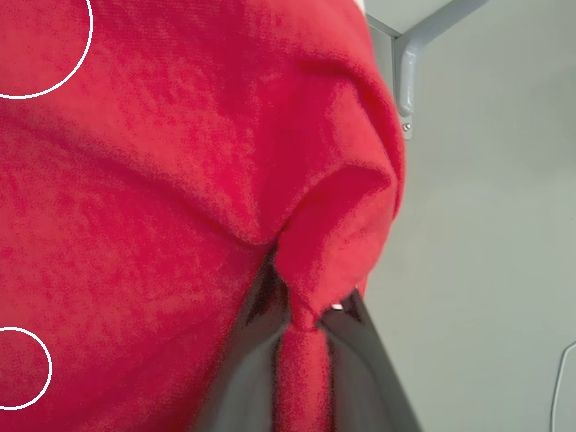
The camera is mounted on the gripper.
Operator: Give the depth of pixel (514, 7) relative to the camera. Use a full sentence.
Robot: From the lens, pixel (514, 7) is about 1.33 m away.
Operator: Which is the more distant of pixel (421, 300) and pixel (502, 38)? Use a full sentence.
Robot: Between pixel (421, 300) and pixel (502, 38), the more distant from the lens is pixel (502, 38).
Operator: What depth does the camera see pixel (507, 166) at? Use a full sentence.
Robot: The z-distance from the camera to pixel (507, 166) is 1.12 m.
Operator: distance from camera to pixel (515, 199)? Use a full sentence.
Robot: The distance between the camera and pixel (515, 199) comes out to 1.12 m.
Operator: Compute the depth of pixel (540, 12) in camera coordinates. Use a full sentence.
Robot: The distance between the lens and pixel (540, 12) is 1.45 m.
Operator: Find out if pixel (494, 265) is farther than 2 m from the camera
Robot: no
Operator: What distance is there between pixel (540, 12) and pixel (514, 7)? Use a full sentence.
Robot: The distance separating pixel (540, 12) and pixel (514, 7) is roughly 0.19 m.
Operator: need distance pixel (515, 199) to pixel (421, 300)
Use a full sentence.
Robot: The distance separating pixel (515, 199) and pixel (421, 300) is roughly 0.47 m.
